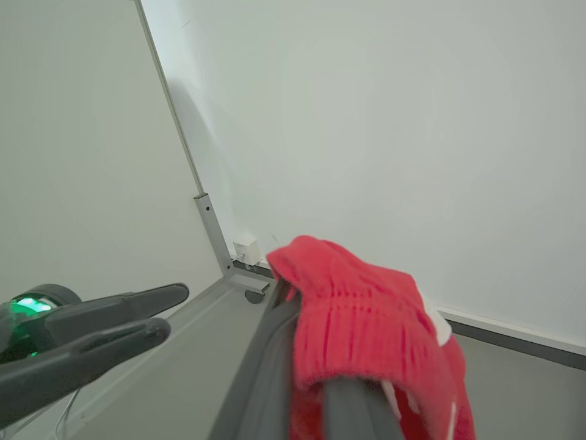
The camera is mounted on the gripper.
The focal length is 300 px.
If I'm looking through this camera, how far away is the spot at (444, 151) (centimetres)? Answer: roughly 55.9 centimetres
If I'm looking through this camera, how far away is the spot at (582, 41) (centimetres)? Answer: roughly 38.1 centimetres
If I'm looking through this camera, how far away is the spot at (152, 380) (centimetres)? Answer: roughly 80.2 centimetres
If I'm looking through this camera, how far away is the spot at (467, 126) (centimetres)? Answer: roughly 51.8 centimetres
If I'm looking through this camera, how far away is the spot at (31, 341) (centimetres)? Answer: roughly 14.7 centimetres
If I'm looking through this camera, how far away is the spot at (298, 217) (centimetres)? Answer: roughly 89.9 centimetres
